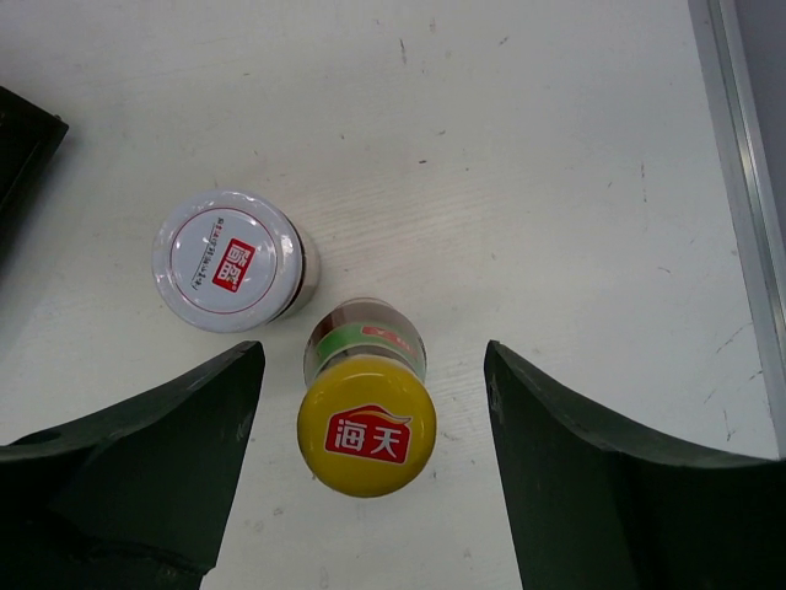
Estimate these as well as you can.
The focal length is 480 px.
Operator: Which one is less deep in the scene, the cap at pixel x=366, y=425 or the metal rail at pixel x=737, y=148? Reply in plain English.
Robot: Weighing the cap at pixel x=366, y=425 against the metal rail at pixel x=737, y=148 for camera distance, the nearer is the cap.
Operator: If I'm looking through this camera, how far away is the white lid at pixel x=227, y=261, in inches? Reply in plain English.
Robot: The z-distance from the camera to the white lid at pixel x=227, y=261 is 7.8 in.
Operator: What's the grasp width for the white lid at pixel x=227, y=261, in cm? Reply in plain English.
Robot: Width-wise, the white lid at pixel x=227, y=261 comes in at 6.2 cm.
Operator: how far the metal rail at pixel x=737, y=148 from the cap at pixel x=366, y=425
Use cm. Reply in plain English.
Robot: The actual distance between the metal rail at pixel x=737, y=148 and the cap at pixel x=366, y=425 is close to 34.1 cm.
